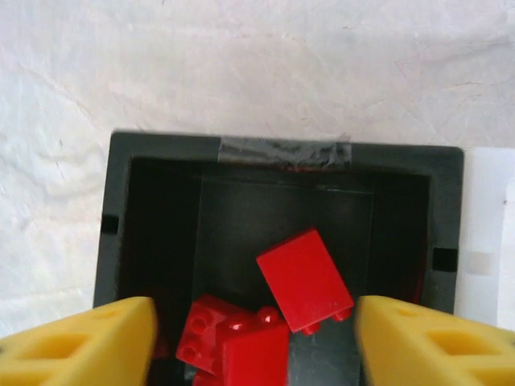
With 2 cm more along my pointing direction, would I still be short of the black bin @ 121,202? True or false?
true

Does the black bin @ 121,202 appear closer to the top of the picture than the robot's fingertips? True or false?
true

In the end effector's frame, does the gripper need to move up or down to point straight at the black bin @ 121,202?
up

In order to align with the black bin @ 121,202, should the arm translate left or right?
left

